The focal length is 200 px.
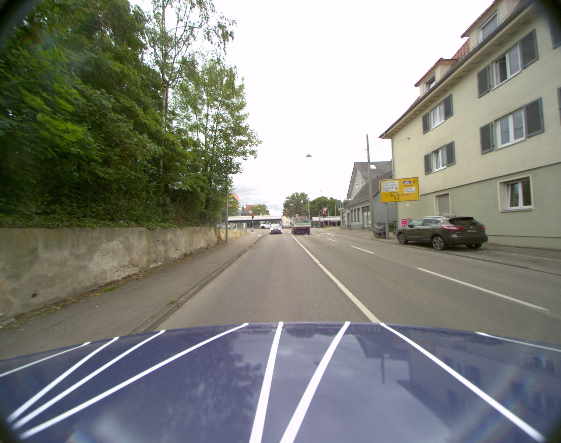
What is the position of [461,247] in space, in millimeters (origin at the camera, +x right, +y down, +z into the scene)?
(9014, 1188, 9840)

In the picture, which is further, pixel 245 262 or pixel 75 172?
pixel 245 262

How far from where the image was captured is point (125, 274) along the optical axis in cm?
572

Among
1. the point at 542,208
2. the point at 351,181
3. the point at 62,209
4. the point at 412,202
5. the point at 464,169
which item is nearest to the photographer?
the point at 62,209

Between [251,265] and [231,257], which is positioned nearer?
[251,265]

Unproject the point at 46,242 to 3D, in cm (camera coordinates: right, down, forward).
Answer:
(-456, 37, 382)

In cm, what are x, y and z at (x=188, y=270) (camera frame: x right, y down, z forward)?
(-337, 169, 715)

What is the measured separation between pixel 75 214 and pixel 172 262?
388 cm

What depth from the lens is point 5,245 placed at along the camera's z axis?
3.25 m

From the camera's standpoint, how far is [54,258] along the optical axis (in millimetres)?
3937

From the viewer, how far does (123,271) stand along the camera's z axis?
5623 mm

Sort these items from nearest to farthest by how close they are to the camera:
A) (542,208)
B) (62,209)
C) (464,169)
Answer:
(62,209)
(542,208)
(464,169)

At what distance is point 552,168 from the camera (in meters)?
7.50

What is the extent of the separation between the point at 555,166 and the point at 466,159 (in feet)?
12.2

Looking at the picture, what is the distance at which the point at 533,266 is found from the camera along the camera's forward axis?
6.03 metres

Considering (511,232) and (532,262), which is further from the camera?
(511,232)

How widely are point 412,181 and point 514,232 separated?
20.5 feet

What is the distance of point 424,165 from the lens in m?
13.8

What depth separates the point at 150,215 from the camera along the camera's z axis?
7.22m

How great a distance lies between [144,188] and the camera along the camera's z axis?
6.82 meters

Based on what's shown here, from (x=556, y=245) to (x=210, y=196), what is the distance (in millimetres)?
16247

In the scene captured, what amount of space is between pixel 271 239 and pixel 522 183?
1607 centimetres

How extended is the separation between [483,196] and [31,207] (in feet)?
54.0
